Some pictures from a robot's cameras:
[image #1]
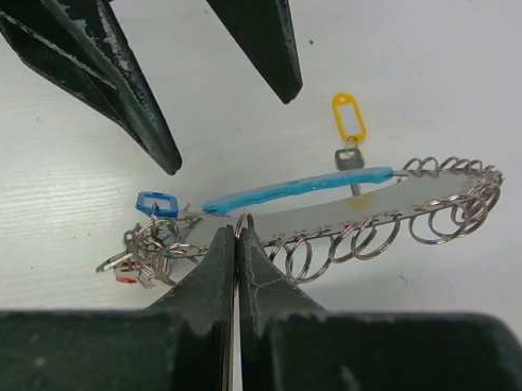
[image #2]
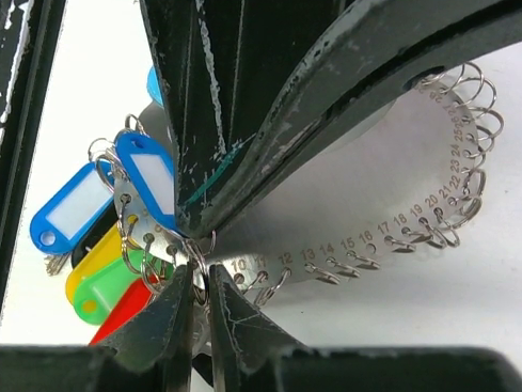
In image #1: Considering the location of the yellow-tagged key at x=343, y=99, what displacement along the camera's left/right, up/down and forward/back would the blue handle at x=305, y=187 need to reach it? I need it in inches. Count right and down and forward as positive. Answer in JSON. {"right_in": 1.5, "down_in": -3.0, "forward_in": 1.4}
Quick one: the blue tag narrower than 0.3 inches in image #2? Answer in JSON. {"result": false}
